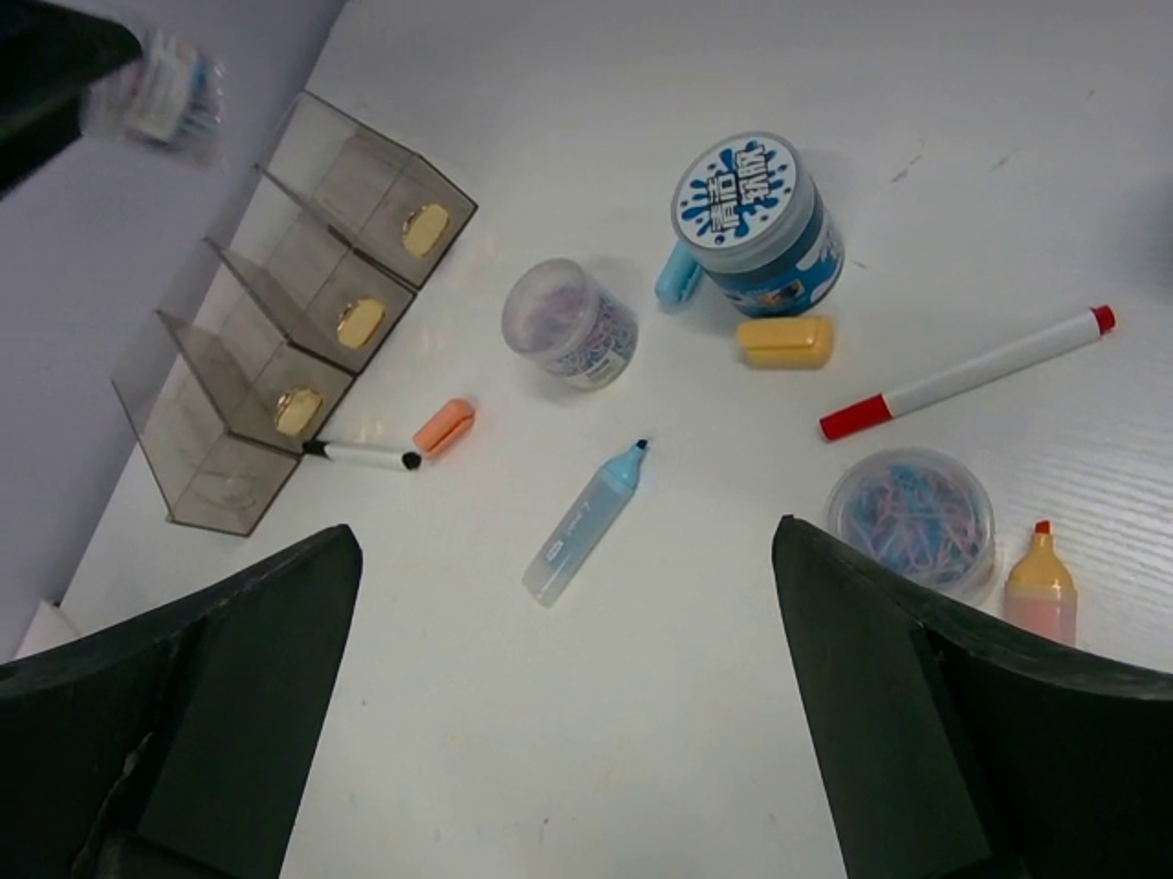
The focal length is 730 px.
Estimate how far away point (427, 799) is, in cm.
40.0
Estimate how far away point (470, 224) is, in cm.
53.3
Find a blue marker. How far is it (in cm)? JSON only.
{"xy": [609, 493], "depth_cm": 38.4}
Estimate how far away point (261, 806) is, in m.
0.104
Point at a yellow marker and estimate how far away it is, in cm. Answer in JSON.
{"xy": [779, 343], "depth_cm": 35.2}
